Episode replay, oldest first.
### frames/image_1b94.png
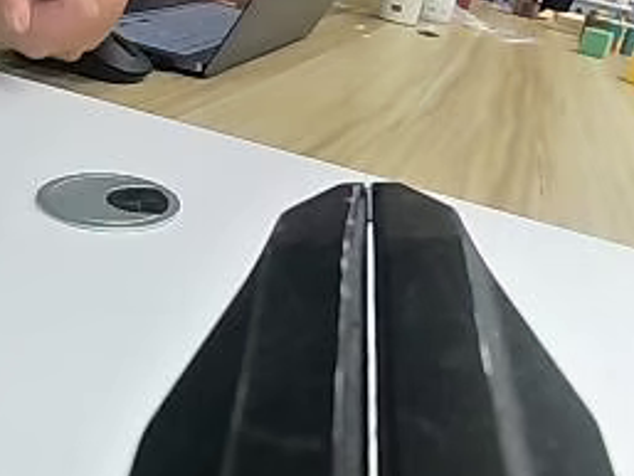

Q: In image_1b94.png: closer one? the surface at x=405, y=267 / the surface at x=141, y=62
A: The surface at x=405, y=267
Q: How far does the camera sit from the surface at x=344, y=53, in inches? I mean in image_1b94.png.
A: About 34.2 in
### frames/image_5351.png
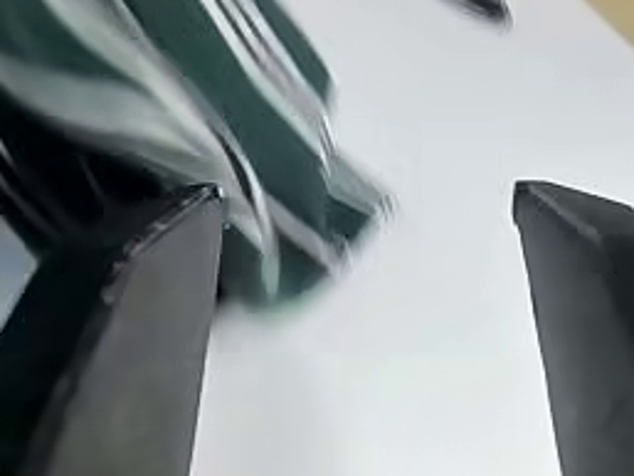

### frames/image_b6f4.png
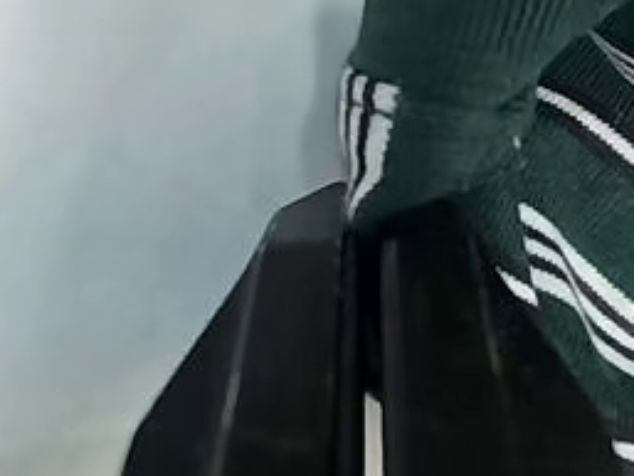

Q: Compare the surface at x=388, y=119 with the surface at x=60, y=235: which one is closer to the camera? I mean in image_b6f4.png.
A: The surface at x=388, y=119
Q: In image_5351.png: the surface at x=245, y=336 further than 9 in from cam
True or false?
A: False
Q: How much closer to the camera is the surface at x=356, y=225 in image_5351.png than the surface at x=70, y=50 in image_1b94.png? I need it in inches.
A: 12.1 in
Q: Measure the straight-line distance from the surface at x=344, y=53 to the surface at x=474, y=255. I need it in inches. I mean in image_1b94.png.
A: About 32.3 in
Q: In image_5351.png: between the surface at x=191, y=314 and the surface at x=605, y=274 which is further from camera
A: The surface at x=191, y=314
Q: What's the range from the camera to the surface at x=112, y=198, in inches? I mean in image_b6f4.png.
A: About 5.1 in
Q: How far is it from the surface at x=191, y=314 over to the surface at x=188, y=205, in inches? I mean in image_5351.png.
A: About 0.5 in
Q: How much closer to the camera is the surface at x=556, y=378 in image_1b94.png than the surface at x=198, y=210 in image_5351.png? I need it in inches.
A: 1.0 in
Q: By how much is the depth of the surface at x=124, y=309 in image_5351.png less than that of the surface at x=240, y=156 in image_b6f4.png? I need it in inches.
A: 2.5 in
